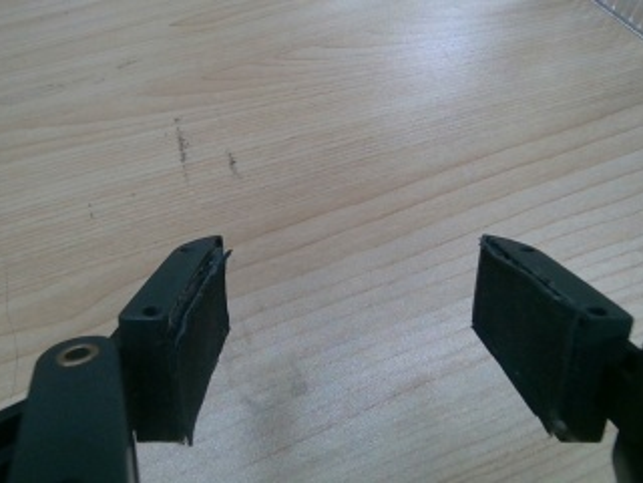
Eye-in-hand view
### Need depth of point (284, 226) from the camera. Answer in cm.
It's about 17.8 cm away.

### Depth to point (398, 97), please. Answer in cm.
It's about 21.4 cm away.

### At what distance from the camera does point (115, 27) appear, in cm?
25.6 cm, roughly.

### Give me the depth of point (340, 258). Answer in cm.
I'd estimate 17.0 cm.

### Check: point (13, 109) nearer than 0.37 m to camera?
yes

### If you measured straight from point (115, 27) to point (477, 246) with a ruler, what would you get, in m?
That's roughly 0.241 m.

